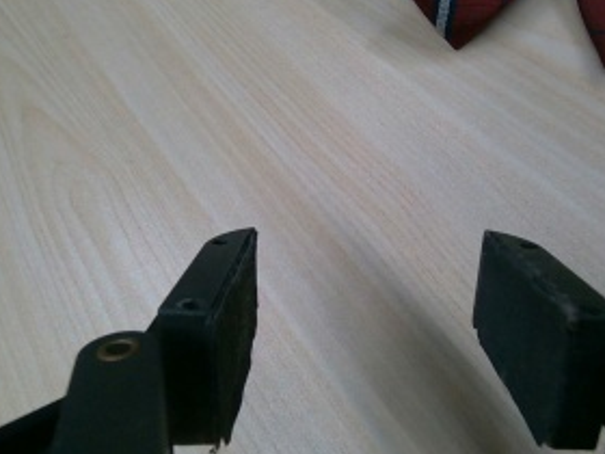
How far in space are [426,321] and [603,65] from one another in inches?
3.76

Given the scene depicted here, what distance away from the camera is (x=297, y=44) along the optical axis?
17.9 centimetres

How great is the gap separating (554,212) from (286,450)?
102 mm

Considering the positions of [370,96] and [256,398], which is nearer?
[256,398]

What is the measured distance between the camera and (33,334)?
0.167m

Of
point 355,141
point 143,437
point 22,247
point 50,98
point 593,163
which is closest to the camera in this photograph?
point 143,437

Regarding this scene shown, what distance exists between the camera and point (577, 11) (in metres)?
0.151

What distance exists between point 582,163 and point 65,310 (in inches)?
6.91

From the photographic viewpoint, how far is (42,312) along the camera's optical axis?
16.9cm

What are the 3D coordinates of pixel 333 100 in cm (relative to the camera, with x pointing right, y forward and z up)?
(1.1, 16.6, 4.5)

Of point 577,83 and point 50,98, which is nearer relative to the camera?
point 577,83

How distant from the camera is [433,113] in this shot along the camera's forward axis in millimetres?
154

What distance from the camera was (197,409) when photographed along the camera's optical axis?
71mm

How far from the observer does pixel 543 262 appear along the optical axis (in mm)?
79

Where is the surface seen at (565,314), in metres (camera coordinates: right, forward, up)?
(0.038, 0.066, -0.013)

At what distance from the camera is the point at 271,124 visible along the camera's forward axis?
170mm

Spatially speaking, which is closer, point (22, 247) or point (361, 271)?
point (361, 271)

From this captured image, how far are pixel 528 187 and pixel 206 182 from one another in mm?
106

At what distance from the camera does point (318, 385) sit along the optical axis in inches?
5.32

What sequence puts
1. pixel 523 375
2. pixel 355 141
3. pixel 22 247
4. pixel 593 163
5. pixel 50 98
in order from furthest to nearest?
pixel 50 98, pixel 22 247, pixel 355 141, pixel 593 163, pixel 523 375

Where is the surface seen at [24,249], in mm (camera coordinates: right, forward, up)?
(-105, 181, -9)

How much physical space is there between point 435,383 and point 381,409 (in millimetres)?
16
